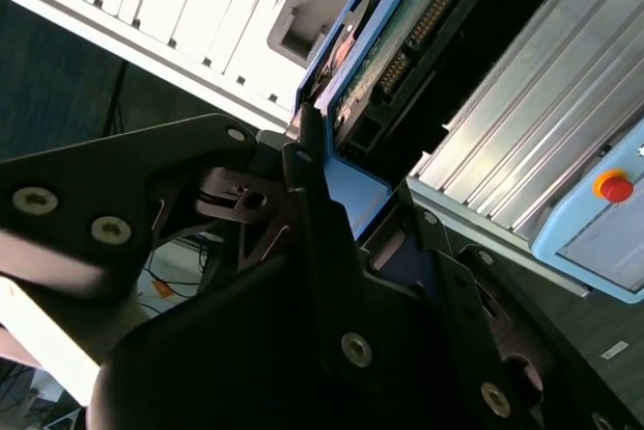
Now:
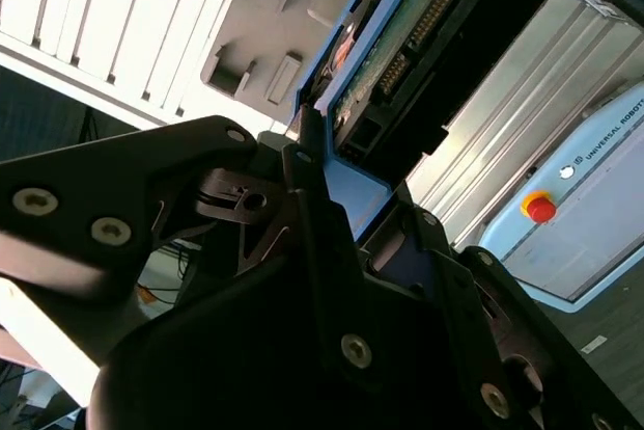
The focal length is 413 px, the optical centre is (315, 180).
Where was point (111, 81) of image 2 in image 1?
[172, 45]
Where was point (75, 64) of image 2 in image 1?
[136, 26]
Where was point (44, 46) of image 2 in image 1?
[106, 6]
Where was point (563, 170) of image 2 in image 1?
[642, 148]
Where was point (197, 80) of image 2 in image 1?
[263, 44]
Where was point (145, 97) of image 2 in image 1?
[206, 63]
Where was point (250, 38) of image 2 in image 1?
[322, 2]
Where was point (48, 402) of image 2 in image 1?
[59, 396]
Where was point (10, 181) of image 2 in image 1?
on the gripper
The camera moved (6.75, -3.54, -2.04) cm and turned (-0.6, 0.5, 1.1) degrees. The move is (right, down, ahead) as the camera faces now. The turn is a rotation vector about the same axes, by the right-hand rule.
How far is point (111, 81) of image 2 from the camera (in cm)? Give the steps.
In image 1: (172, 45)
Lens distortion: small
With the camera's turn undone = (172, 45) rotated by (0.6, -0.5, -1.1) degrees = (165, 43)
Parallax in x = 165 − 111 = 54 px
Pixels from centre = 165 − 315 = -150 px
Depth = (focal length × move right − pixels from centre × move ahead) / parallax = (413 × 6.75 − (-150) × (-2.04)) / 54 = (2787.75 − 306) / 54 = 2481.75 / 54 = 46.0 cm
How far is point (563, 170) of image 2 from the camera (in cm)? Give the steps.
In image 1: (642, 148)
Lens distortion: small
With the camera's turn undone = (642, 148) rotated by (0.6, -0.5, -1.1) degrees = (636, 138)
Parallax in x = 636 − 563 = 73 px
Pixels from centre = 636 − 315 = 321 px
Depth = (focal length × move right − pixels from centre × move ahead) / parallax = (413 × 6.75 − 321 × (-2.04)) / 73 = (2787.75 − (-654.84)) / 73 = 3442.59 / 73 = 47.2 cm
